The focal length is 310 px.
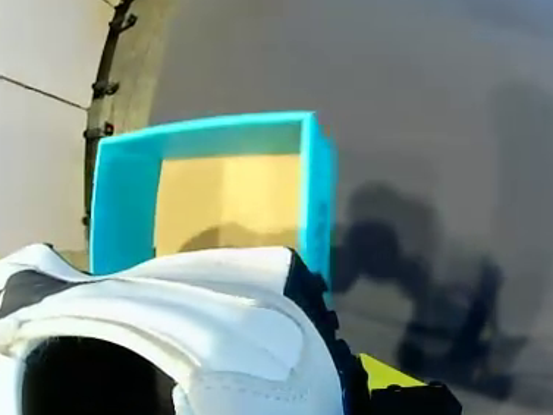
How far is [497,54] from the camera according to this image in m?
0.354

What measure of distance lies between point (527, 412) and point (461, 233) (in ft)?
1.094

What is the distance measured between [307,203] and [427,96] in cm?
26.4

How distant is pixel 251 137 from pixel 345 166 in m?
0.137

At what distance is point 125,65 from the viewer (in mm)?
1637

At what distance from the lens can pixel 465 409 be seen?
32.5 cm

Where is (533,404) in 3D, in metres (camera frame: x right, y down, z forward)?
(0.394, 0.307, 0.286)

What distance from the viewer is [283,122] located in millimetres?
301

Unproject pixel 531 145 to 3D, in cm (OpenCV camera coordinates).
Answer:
(36.2, -10.2, 33.1)

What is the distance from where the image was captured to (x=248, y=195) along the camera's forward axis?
0.447 m

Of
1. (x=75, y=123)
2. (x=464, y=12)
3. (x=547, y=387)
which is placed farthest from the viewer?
(x=75, y=123)

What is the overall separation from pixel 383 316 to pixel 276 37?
467 mm

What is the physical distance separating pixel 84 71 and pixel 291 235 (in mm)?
1859

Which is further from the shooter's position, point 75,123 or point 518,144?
point 75,123

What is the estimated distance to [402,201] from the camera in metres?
0.386

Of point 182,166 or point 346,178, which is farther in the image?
point 182,166

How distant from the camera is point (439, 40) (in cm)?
38.5

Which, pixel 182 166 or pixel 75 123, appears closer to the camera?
pixel 182 166

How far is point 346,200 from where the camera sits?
410 mm

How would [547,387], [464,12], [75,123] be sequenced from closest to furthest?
[547,387], [464,12], [75,123]

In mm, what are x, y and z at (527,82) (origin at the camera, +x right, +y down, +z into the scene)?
(374, -211, 336)

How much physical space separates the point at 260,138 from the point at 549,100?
1.463 feet

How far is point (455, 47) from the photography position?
376 millimetres
